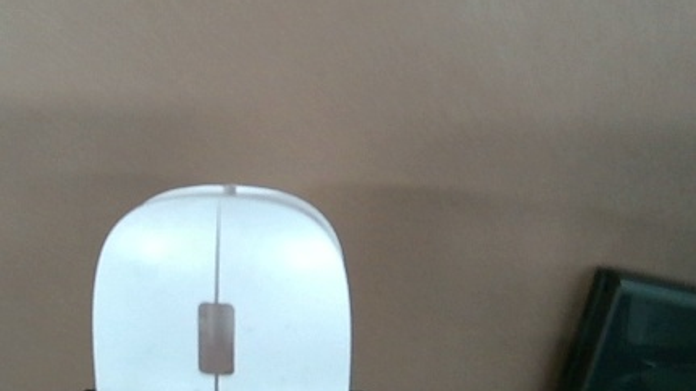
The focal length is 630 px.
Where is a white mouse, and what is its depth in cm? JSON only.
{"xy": [223, 314], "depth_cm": 12.9}
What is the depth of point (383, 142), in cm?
20.6
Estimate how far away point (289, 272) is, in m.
0.128
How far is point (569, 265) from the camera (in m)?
0.209
